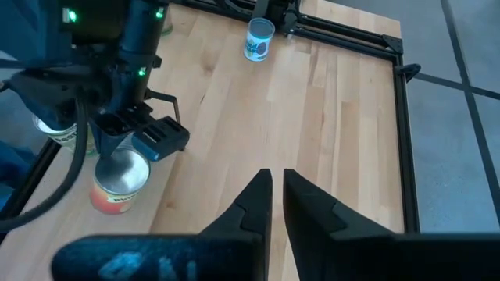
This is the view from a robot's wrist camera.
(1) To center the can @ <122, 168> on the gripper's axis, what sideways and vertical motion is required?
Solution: Left: 179 mm / down: 99 mm
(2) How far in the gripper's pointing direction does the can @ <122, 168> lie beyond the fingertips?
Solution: 200 mm
